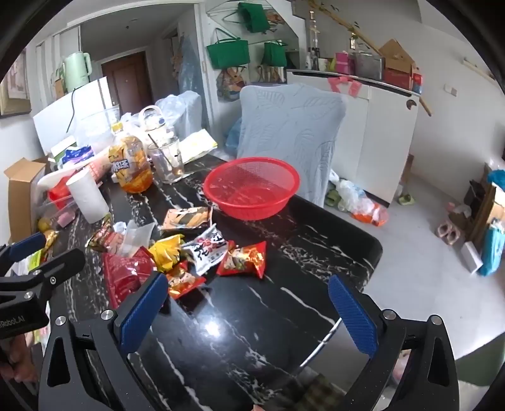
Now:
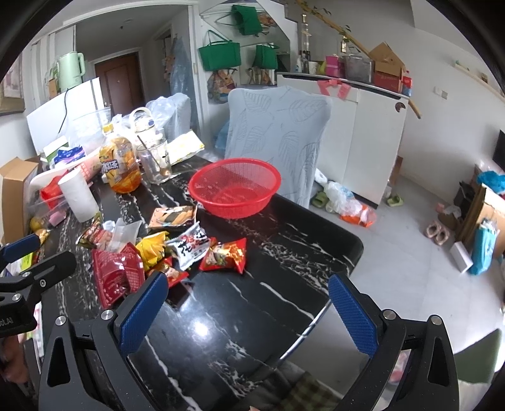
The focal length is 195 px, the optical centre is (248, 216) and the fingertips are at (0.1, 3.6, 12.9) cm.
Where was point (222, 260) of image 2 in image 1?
[241, 265]
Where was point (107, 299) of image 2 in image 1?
[118, 305]
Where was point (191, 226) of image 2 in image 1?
[207, 228]
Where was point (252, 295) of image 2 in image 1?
[273, 301]
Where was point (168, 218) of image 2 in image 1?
[182, 220]
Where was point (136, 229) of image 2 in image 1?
[149, 232]
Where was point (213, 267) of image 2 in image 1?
[231, 272]
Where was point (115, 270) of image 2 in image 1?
[128, 275]
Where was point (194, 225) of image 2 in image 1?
[210, 227]
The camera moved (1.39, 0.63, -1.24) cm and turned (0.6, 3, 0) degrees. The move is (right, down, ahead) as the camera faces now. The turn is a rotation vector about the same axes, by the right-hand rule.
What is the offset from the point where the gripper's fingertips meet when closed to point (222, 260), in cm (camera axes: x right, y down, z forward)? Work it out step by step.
Match in image 1: (241, 265)
Lens distortion: small
Corrected for the turn = (241, 265) rotated by (-0.6, -3, 0) degrees = (231, 267)
Parallax in x = 231 - 222 = 9 px, too small to triangulate
Depth ≈ 26.7 cm
Right of the camera ≈ -3.6 cm
Down from the camera ≈ 6.2 cm
Offset = (right, down, depth) - fingertips = (-3.6, 6.2, 26.7) - (0.1, 3.6, 12.9) = (-3.7, 2.6, 13.8) cm
Between the fingers? no
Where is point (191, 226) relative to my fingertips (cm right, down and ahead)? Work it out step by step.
Match in image 1: (207, 228)
Lens distortion: small
Corrected for the turn = (207, 228) rotated by (-0.6, -3, 0) degrees = (196, 230)
Parallax in x = 196 - 191 = 5 px, too small to triangulate
Depth ≈ 33.5 cm
Right of the camera ≈ -10.1 cm
Down from the camera ≈ 1.8 cm
Offset = (right, down, depth) - fingertips = (-10.1, 1.8, 33.5) - (0.1, 3.6, 12.9) = (-10.2, -1.8, 20.6) cm
Between the fingers? no
